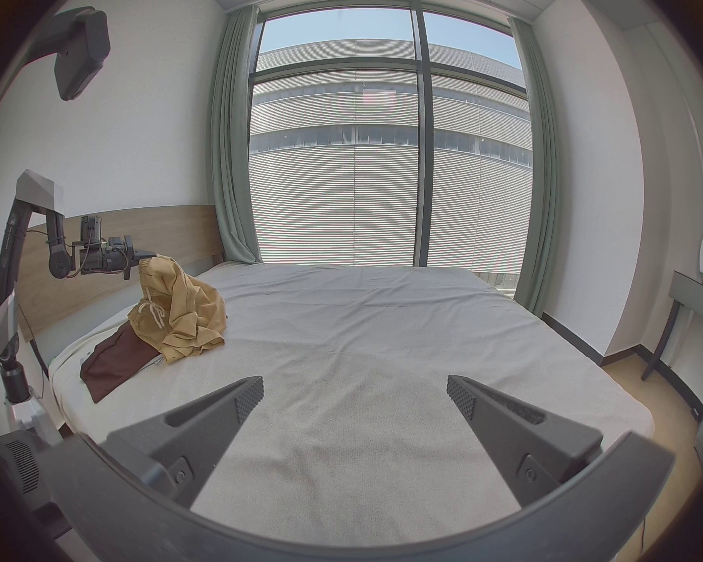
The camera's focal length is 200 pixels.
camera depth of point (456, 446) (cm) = 25.6
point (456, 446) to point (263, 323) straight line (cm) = 65.2
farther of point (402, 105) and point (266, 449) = point (402, 105)
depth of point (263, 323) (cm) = 66.6
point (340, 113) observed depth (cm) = 124.4
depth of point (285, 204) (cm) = 145.7
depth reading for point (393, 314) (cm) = 74.2
